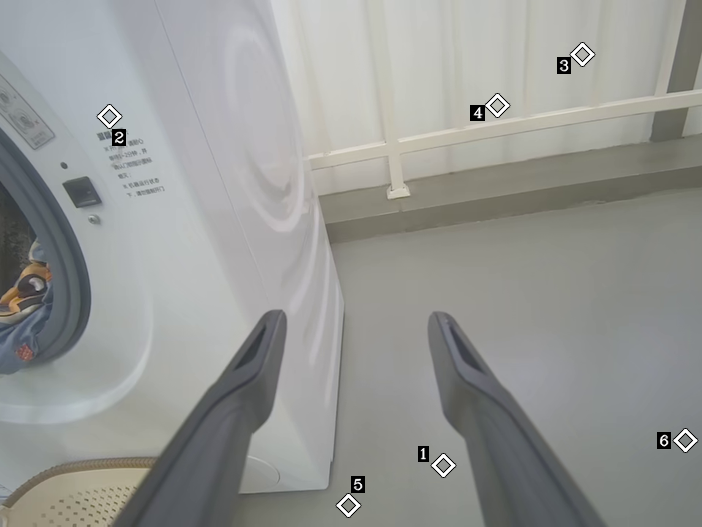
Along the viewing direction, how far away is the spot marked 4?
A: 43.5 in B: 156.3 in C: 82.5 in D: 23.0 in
A
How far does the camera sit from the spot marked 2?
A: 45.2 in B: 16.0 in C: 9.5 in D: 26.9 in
C
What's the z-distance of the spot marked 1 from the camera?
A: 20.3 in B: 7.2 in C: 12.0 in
A
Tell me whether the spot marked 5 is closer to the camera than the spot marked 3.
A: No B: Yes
B
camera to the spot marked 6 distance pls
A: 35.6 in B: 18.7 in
B
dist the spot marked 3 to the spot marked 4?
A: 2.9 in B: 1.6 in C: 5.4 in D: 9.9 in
D
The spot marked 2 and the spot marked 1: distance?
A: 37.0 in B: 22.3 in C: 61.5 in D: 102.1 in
B
